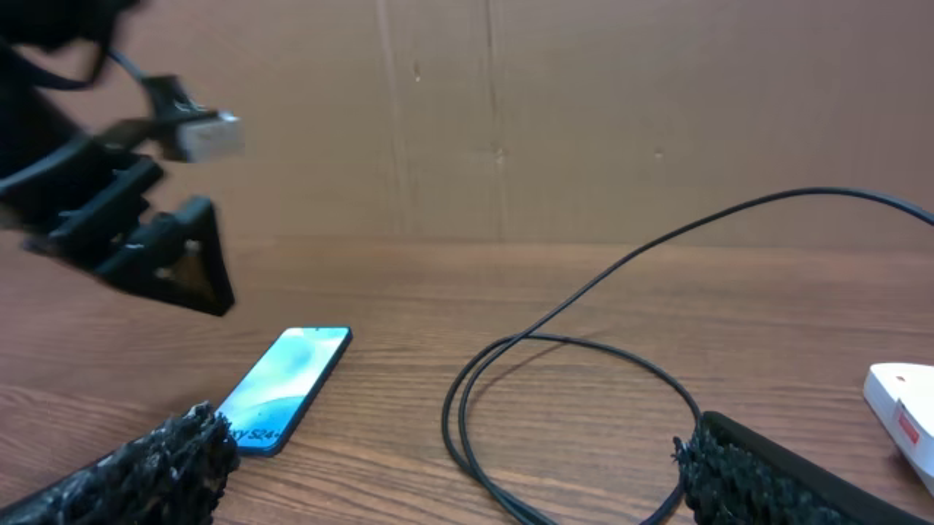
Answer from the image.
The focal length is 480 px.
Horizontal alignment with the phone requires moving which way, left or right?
left
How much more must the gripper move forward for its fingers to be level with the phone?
22.3 centimetres
